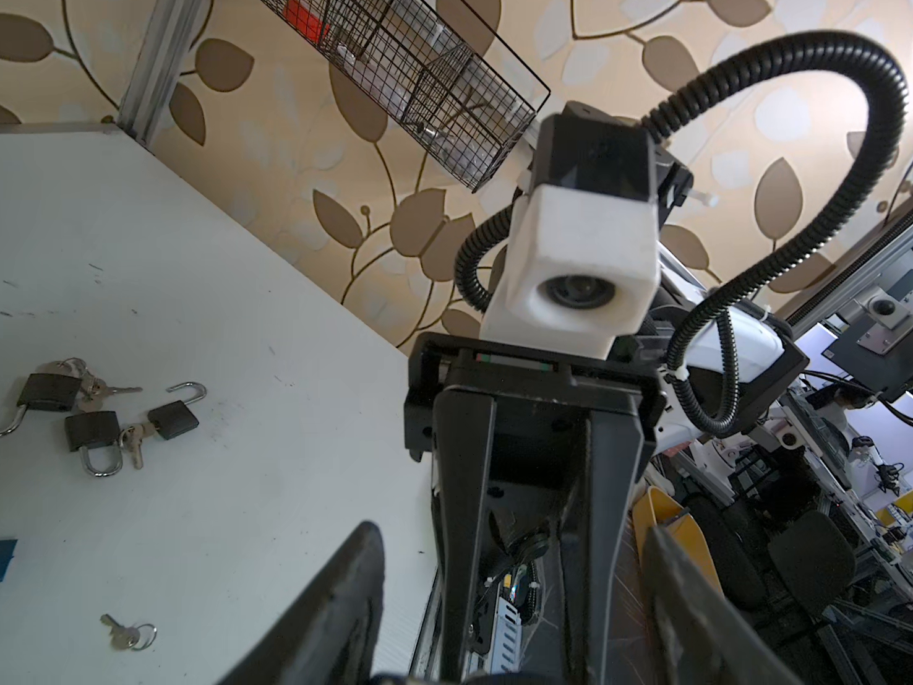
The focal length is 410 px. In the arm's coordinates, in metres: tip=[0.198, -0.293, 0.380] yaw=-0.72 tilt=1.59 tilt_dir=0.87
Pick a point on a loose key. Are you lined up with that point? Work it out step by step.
Loose key: at (129, 633)
Going straight down, the gripper lands: below the image
Gap right in the image ~ -0.074 m
Gap up in the image ~ 0.118 m
Image right, in the arm's axes = (cos(yaw), sin(yaw)) = (cos(-0.72), sin(-0.72)) = (0.752, -0.659)
Image up, in the arm's axes = (-sin(yaw), cos(yaw)) = (0.659, 0.752)
Move = gap right * image right + gap up * image up = -0.074 * (0.752, -0.659) + 0.118 * (0.659, 0.752) = (0.022, 0.138) m
New position = tip + move = (0.198, -0.293) + (0.022, 0.138) = (0.220, -0.155) m
Distance to move = sqrt(0.022**2 + 0.138**2) = 0.140 m
Lined up (within 0.02 m)? 0.140 >= 0.02, so no
